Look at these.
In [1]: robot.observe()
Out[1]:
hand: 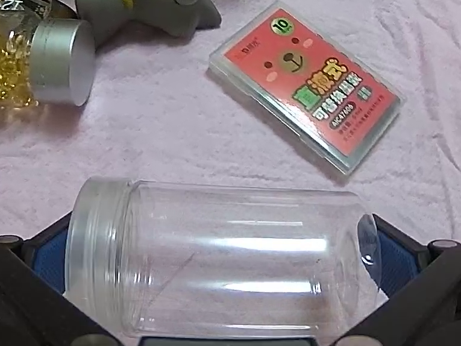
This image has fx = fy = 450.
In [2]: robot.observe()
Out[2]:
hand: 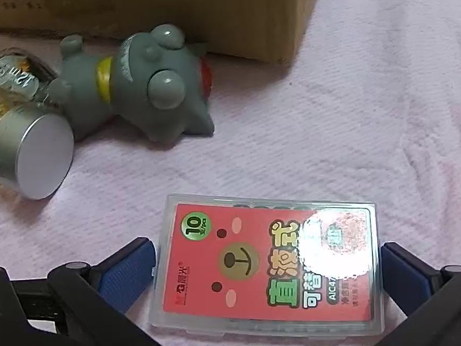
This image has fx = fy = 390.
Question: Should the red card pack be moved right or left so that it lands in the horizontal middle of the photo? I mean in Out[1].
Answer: left

